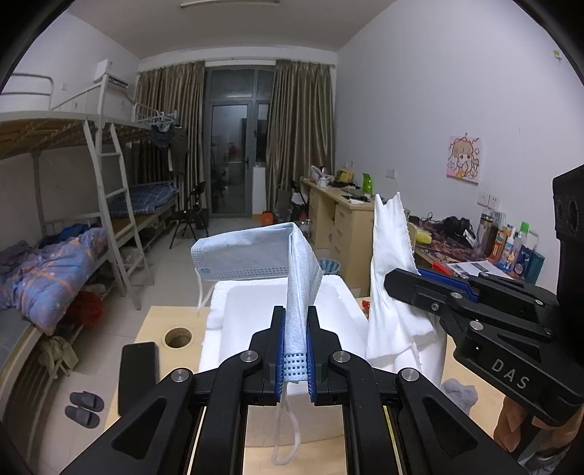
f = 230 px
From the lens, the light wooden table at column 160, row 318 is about 0.427 m away.
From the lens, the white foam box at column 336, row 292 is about 0.292 m away.
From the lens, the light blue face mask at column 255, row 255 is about 0.148 m away.
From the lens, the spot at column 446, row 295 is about 0.102 m away.
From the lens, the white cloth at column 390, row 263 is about 0.135 m away.
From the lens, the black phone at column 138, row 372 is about 0.277 m away.
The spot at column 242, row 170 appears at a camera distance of 3.469 m.
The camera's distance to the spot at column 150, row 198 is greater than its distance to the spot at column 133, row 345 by 2.205 m.
